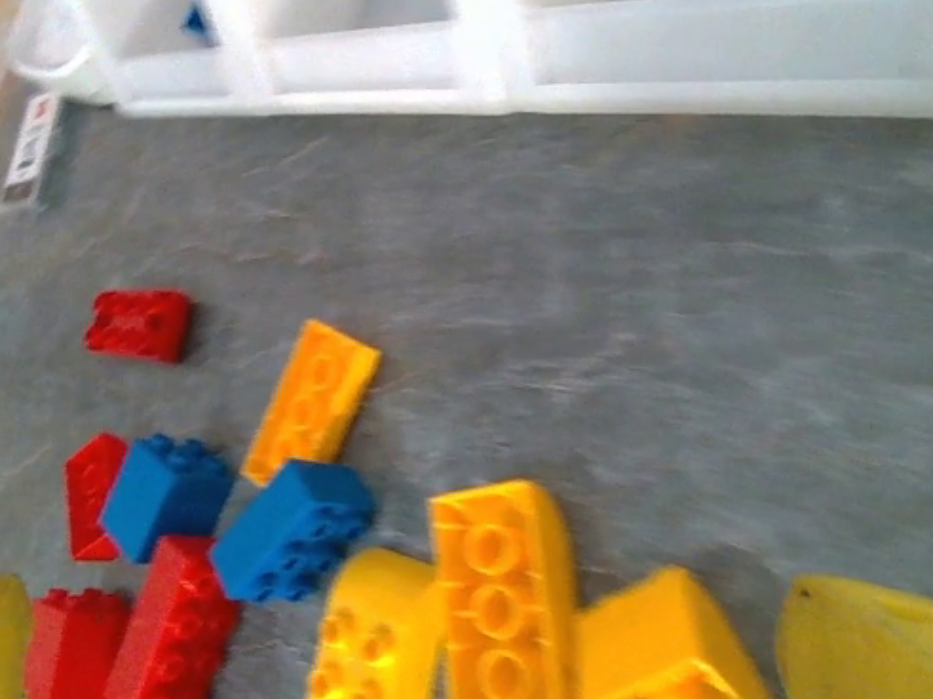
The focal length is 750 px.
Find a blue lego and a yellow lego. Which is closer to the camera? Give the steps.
Blue lego: pixel (291, 536), depth ≈ 23.5 cm
Yellow lego: pixel (506, 580), depth ≈ 19.7 cm
Comparison: 19.7 < 23.5
Answer: yellow lego
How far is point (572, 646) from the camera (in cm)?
18.8
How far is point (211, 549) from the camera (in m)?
0.253
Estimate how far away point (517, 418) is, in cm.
22.8
